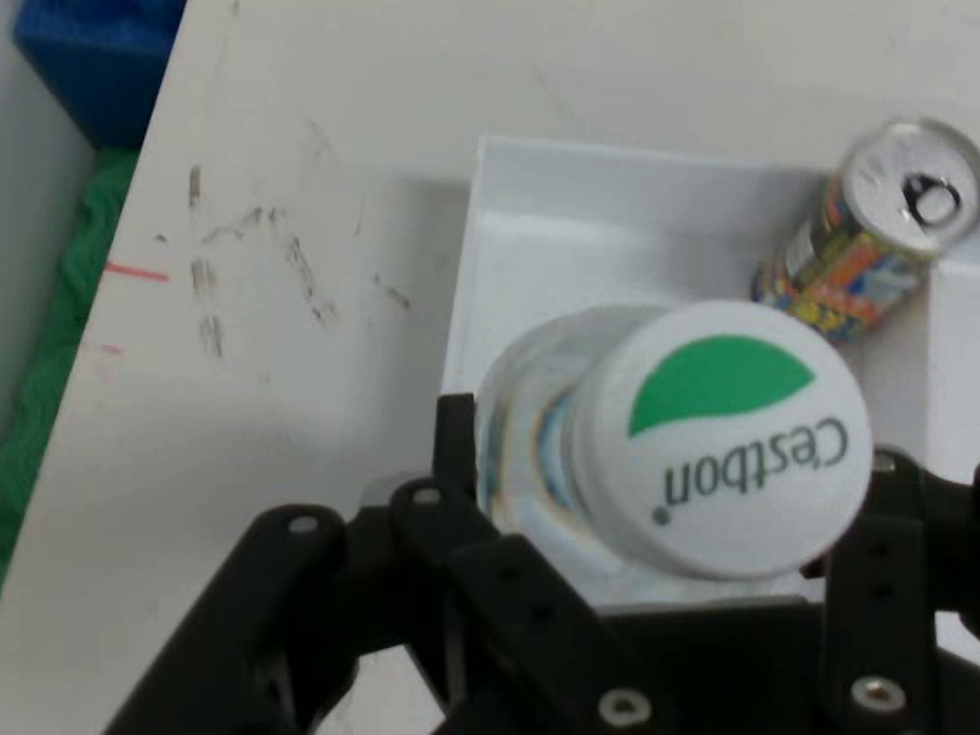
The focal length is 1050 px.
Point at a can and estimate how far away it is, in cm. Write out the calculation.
Position in the image: (881, 241)
Edge pixels: (825, 190), (927, 268)
Span in the image = sqrt((927 - 825)^2 + (268 - 190)^2) = 128 px
Actual span: about 4.8 cm
Depth = focal length * actual span / span in the image = 1050 * 4.8 / 128 = 39.4 cm
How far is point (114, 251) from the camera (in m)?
0.54
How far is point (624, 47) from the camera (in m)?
0.57
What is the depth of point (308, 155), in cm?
55.6
